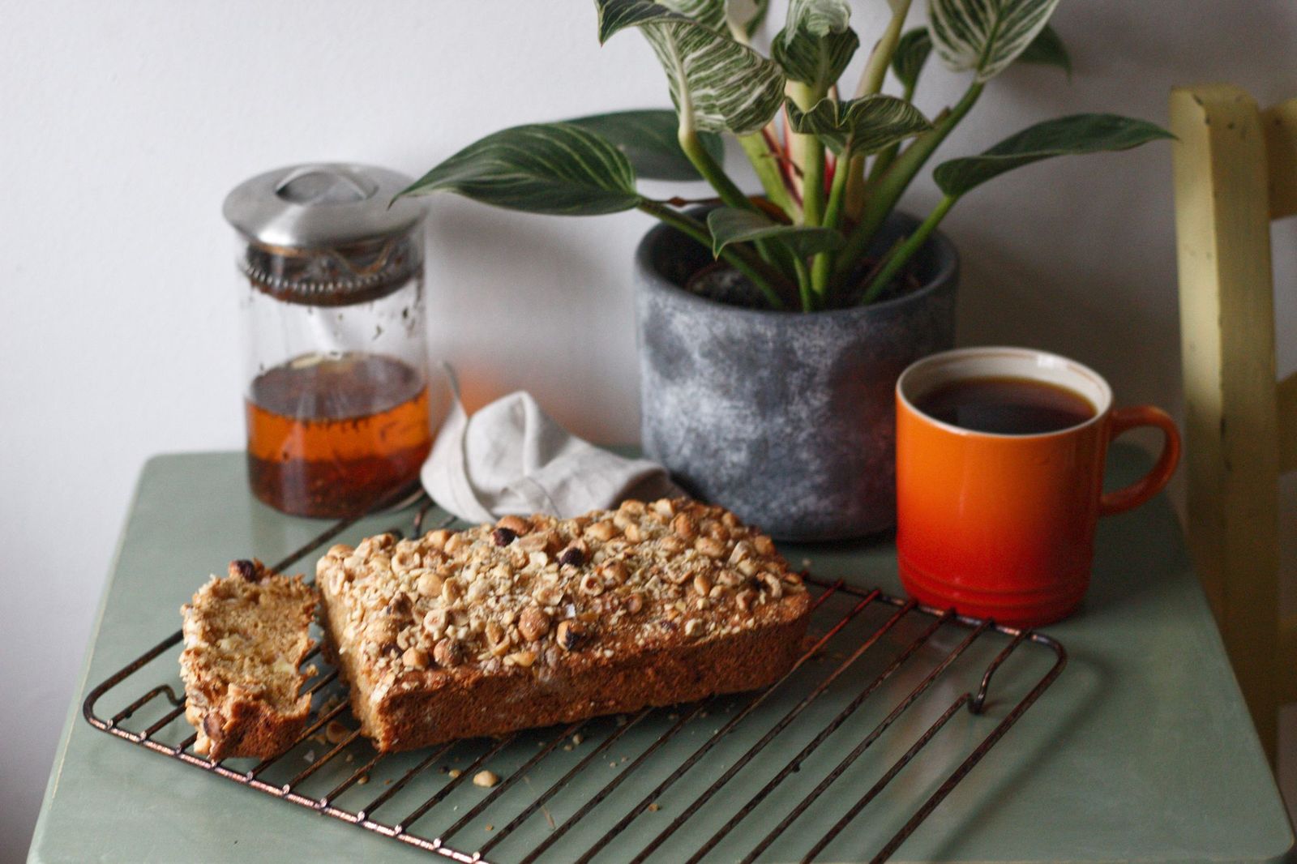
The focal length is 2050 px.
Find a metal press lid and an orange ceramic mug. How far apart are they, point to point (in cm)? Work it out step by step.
Metal press lid: pixel (322, 204), depth: about 91.4 cm
Orange ceramic mug: pixel (1008, 490), depth: about 84.8 cm
Difference across the image: about 32.1 cm
Depth difference = 91.4 - 84.8 = 6.6 cm
Distance = sqrt(difference across the image^2 + depth difference^2) = sqrt(32.1^2 + 6.6^2) = 32.8 cm
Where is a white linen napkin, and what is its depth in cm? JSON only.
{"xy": [528, 464], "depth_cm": 96.3}
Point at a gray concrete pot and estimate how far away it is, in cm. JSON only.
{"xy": [784, 391], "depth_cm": 89.3}
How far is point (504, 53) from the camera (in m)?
0.97
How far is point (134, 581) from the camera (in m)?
0.92
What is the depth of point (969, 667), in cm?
85.4
